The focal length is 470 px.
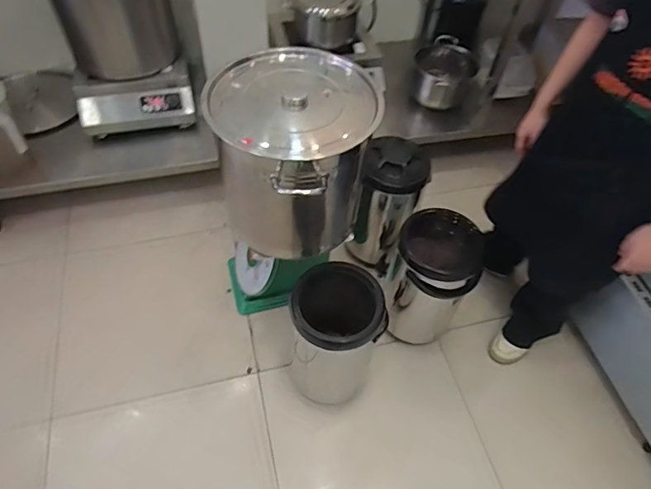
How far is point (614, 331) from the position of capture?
135.5cm

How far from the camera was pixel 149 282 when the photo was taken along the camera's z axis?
1616mm

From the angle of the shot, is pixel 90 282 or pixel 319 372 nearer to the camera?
pixel 319 372

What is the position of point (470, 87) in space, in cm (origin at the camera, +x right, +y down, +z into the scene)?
(59.8, -64.6, 192.5)

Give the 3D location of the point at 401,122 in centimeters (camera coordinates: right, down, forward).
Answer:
(34.2, -54.6, 209.0)

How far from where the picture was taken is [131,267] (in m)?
1.669

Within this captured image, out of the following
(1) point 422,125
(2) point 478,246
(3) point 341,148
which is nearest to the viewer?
(3) point 341,148

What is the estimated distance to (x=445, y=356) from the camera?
1.495 m

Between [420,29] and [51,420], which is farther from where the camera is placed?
[420,29]

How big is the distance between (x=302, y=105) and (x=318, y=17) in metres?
0.883

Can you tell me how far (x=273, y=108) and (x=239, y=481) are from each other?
40.38 inches

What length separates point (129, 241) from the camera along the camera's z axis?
1751mm

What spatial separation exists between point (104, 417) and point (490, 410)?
1.176 metres

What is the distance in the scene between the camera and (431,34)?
217.8cm

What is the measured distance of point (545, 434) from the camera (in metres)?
1.451

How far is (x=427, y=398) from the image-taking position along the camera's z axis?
1.452 m

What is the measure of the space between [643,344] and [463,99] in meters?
1.164

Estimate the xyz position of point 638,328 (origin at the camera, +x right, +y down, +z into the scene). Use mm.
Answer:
(840, 225, 1253)

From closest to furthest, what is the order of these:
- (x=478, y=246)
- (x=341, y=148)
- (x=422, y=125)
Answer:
1. (x=341, y=148)
2. (x=478, y=246)
3. (x=422, y=125)

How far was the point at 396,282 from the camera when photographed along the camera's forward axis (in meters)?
1.375

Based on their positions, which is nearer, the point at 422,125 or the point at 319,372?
the point at 319,372

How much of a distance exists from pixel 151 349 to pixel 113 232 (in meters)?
0.560

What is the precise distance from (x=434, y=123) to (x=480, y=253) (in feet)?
3.100
